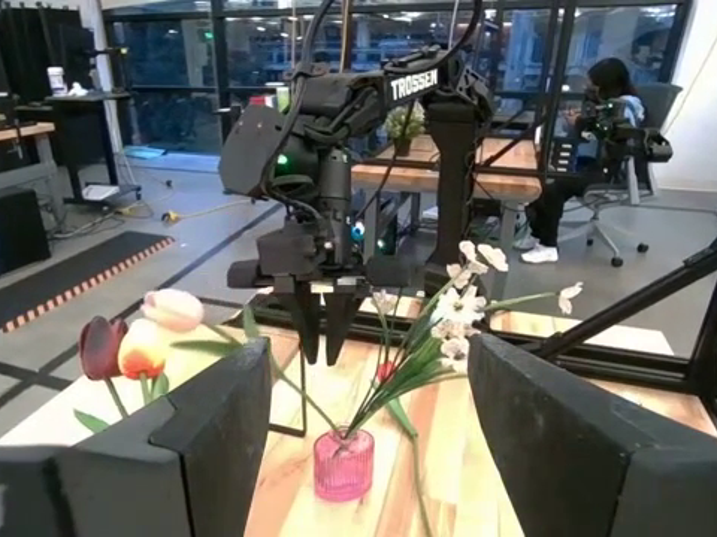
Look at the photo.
Under 0.05 m from the camera, the spot at pixel [635, 415]? (Y/N)
N.

Figure out the depth difference between the spot at pixel [175, 121] and the closer spot at pixel [523, 334]
Use meters.
4.18 m.

What's the depth of the spot at pixel [374, 181] in this frame? Use meters.
2.07 m.

Camera-to-spot at pixel [91, 185] range? Use meters.
4.17 m.

If I'm looking through this camera, how far away is the spot at pixel [429, 233]? Use meters.
3.24 m.

From where this photo was taken, how far away is the spot at pixel [671, 205]? Use meters.
4.25 m.

